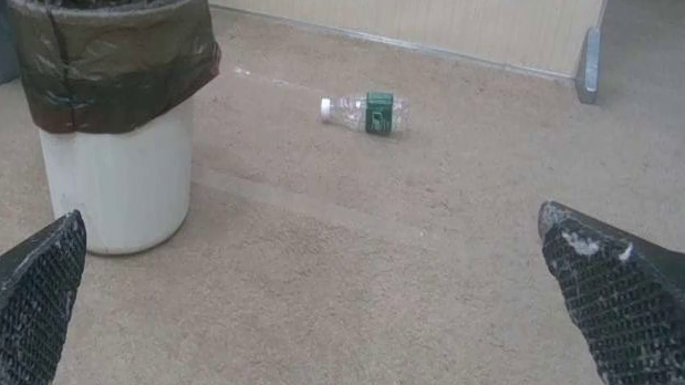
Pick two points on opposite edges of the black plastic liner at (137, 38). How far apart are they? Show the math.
True size ≈ 24.4 cm
Edges: (19, 58), (212, 26)
Size in the image = √((212 - 19)² + (58 - 26)²) = 196 px
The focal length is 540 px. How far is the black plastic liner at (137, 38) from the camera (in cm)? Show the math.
Depth = focal length × true size / size in the image = 540 × 24.4 / 196 = 67.2 cm
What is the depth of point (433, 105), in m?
1.22
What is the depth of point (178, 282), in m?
0.70
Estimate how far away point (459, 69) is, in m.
1.42
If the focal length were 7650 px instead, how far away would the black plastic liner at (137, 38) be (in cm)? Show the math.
Depth = focal length × true size / size in the image = 7650 × 24.4 / 196 = 952.3 cm
